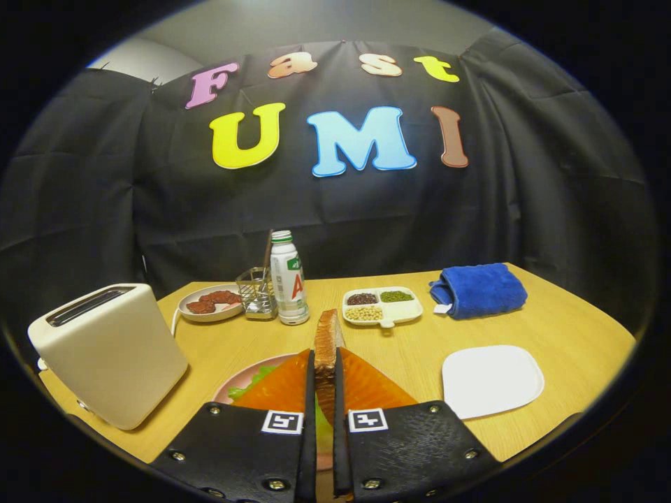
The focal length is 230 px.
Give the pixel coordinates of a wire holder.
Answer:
(256, 293)

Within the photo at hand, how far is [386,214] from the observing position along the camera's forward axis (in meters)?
0.791

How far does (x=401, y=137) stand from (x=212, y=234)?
85.0 cm

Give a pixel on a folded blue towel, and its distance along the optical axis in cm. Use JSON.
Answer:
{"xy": [479, 290], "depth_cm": 38.3}

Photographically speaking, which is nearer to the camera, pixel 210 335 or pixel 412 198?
pixel 210 335

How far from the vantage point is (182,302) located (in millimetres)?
492

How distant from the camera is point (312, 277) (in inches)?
32.27

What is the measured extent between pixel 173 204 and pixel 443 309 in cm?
105.5

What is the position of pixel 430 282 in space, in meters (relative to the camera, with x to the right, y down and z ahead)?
(0.253, 0.093, 0.569)

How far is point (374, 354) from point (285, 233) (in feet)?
0.959

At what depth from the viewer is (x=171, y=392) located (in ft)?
0.671

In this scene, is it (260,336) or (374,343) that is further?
(260,336)

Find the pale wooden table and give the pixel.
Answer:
[572, 335]

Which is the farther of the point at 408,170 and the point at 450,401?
the point at 408,170

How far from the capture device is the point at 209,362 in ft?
0.991

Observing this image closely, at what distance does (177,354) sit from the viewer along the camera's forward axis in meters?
0.242

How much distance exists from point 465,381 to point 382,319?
0.211 metres

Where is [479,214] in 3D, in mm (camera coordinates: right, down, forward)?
(593, -181, 796)

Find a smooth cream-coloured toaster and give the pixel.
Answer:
(110,349)

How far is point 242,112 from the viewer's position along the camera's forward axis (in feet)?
2.452

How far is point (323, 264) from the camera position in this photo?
81.4 cm

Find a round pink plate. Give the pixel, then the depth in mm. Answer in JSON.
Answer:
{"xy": [247, 377], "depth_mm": 240}
